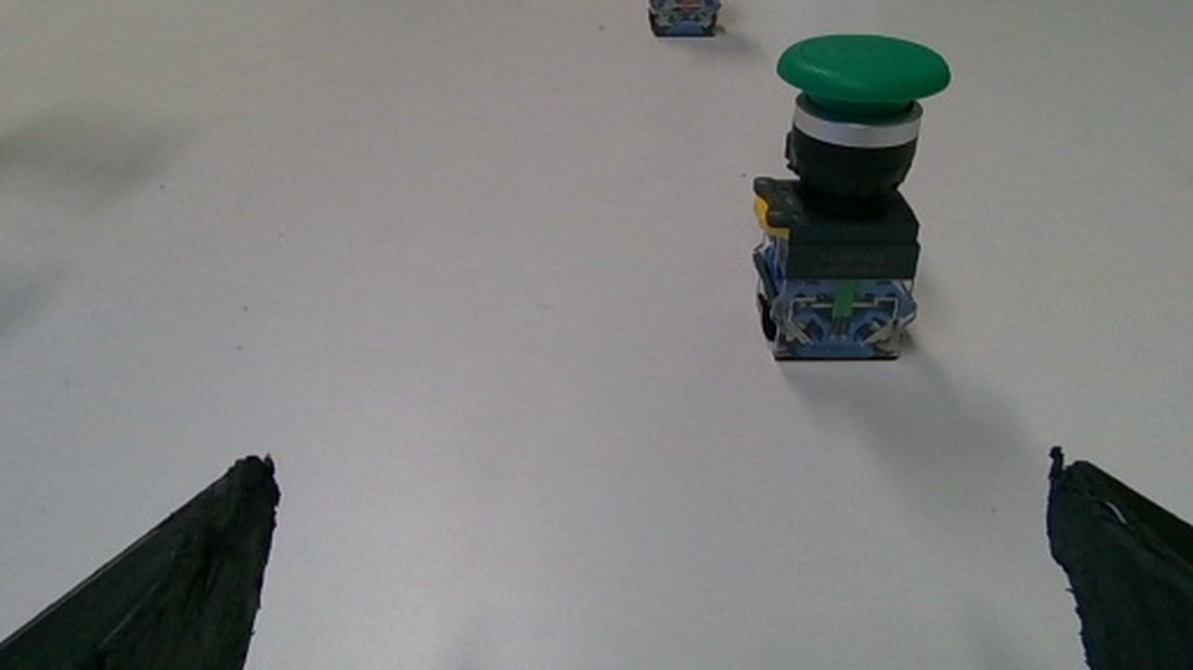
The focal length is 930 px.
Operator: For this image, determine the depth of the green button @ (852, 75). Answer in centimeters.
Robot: 20.3 centimeters
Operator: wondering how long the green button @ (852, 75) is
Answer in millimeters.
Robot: 36 millimeters
